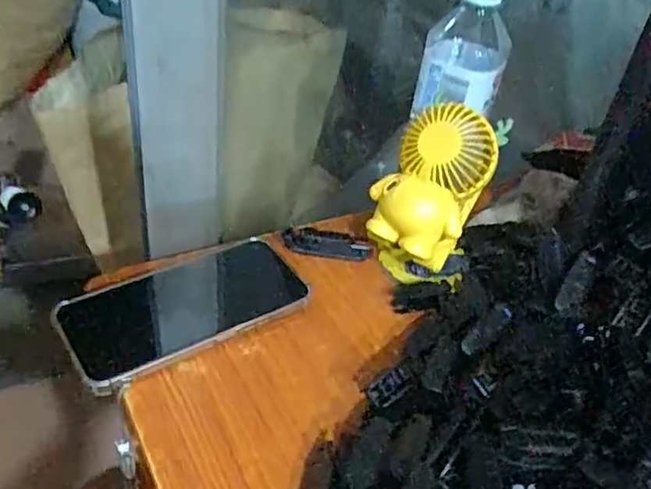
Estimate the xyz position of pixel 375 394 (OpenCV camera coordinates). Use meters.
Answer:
(0.031, 0.091, 0.377)

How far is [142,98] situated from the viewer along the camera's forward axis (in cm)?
70.6

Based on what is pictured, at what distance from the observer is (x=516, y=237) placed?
50.6 cm

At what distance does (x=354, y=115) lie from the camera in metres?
0.929

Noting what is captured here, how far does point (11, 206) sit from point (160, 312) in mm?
711

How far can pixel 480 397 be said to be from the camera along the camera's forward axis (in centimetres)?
35.8

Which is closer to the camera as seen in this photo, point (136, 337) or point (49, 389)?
point (136, 337)

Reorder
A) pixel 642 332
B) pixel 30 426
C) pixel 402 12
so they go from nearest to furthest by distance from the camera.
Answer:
pixel 642 332
pixel 402 12
pixel 30 426

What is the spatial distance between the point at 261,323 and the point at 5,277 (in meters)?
0.927

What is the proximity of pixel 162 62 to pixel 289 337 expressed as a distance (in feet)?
1.145

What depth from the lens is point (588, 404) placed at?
1.096 ft

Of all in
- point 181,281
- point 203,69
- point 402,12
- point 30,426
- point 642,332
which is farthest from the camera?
point 30,426

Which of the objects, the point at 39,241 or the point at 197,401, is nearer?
the point at 197,401

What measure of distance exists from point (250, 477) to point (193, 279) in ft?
0.666

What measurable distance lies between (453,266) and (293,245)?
0.133 metres

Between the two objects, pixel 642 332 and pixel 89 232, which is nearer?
pixel 642 332

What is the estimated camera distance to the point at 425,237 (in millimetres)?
431

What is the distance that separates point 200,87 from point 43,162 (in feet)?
3.783

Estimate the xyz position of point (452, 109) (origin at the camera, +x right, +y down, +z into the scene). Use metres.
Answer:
(0.086, -0.092, 0.422)

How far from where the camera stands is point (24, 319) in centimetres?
118.9

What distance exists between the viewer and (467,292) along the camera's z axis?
46.3cm

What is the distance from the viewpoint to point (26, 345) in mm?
1156

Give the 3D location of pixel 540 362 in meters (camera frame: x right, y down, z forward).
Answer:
(0.127, 0.070, 0.367)
